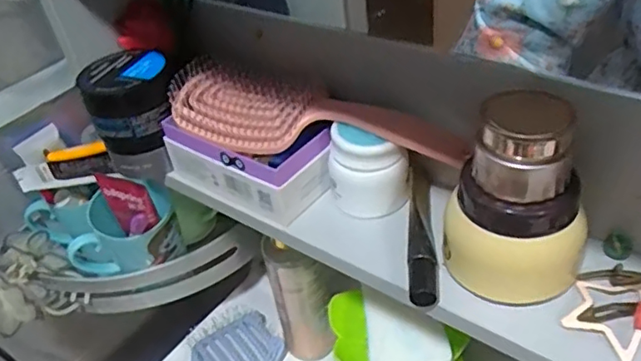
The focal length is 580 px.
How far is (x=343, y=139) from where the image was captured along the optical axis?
1.259 feet

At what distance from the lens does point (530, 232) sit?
317 mm

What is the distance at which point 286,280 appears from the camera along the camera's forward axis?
0.543 metres

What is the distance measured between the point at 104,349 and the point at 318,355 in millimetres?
351

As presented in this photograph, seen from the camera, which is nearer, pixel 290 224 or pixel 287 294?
pixel 290 224

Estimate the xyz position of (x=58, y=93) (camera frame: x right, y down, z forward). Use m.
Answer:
(-0.273, -0.091, 0.602)

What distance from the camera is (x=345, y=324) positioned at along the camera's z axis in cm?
50.3

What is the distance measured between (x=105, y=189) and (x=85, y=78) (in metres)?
0.115

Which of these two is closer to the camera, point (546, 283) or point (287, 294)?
point (546, 283)

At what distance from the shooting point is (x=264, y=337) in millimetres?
651

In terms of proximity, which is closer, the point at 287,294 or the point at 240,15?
the point at 240,15

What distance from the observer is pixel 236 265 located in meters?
0.640

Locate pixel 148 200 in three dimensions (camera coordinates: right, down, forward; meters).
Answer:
(-0.157, 0.018, 0.526)

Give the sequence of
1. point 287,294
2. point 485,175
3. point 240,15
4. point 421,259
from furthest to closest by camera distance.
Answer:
point 287,294, point 240,15, point 421,259, point 485,175

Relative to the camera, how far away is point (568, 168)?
0.307m

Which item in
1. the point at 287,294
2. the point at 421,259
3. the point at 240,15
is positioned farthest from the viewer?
the point at 287,294

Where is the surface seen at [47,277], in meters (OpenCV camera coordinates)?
(-0.278, 0.099, 0.586)

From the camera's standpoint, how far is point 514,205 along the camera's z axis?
1.015 feet

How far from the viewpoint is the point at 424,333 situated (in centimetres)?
44.4

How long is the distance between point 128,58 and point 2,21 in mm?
195

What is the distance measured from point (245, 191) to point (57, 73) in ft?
1.036

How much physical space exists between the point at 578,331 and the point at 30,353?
2.133ft

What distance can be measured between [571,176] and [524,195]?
1.25 inches
